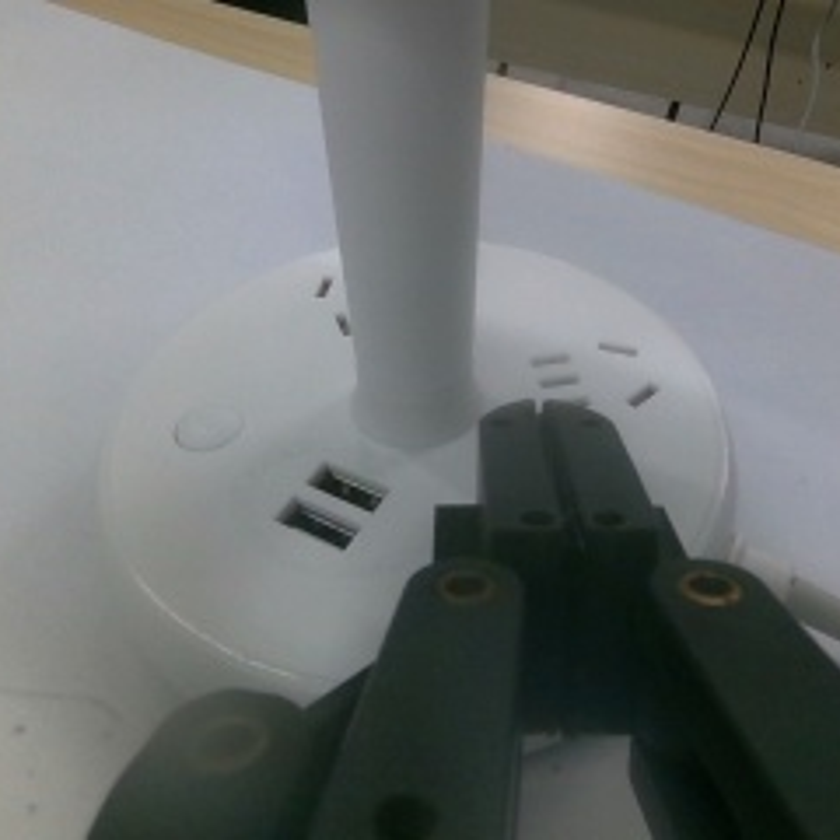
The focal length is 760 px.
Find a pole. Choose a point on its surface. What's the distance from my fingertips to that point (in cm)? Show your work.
Where the fingertips would meet: at (531, 463), depth ≈ 11.2 cm
Pole: at (407, 211), depth ≈ 10.3 cm
Forward = object depth − fingertip depth = 10.3 − 11.2 = -0.9 cm
Right of the fingertips ≈ -1.7 cm
Down from the fingertips ≈ -3.5 cm
Straight-line distance = √(forward² + right² + down²) = √((-0.9)² + (-1.7)² + (-3.5)²) = 4.0 cm
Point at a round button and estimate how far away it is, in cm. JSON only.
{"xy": [208, 428], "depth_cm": 13.6}
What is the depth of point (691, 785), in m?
0.061
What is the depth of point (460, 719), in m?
0.052
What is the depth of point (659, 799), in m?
0.067
